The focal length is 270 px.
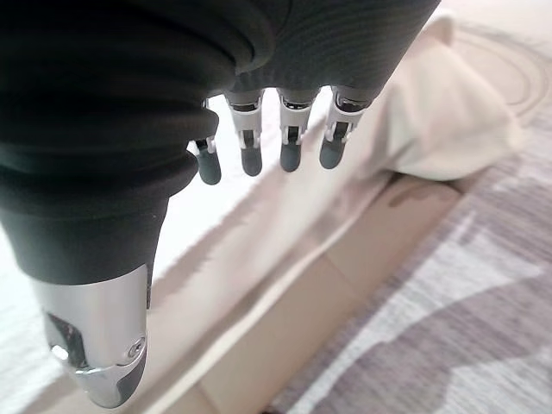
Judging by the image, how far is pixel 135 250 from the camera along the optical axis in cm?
6.3

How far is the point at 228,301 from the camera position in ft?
1.068

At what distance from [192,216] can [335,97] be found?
7.17 inches

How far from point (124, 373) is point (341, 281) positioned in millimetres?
375

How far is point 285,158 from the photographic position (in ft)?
0.535

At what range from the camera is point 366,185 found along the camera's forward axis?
39.5 cm

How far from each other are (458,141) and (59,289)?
512 millimetres

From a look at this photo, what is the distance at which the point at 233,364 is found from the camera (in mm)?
370

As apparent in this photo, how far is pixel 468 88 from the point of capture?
1.358 feet

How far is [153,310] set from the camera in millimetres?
259

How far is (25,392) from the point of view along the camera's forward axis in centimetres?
22.1

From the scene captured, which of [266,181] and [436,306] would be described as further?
[436,306]

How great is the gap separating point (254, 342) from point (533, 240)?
726 mm

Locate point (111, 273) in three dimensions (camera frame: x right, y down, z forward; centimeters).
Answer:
(-3.4, 1.2, 6.1)

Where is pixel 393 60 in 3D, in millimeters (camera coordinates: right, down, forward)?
(39, -47, 83)

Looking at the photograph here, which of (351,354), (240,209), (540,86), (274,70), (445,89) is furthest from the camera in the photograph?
(540,86)

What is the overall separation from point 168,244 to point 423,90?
0.380 meters

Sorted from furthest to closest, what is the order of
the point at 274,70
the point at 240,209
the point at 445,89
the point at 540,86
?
the point at 540,86, the point at 445,89, the point at 240,209, the point at 274,70

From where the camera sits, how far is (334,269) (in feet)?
1.362

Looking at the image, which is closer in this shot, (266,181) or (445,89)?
(266,181)

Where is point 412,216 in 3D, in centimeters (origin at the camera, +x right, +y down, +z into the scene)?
(24.5, -0.2, 44.9)

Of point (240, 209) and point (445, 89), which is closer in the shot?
point (240, 209)

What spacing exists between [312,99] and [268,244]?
0.217 m
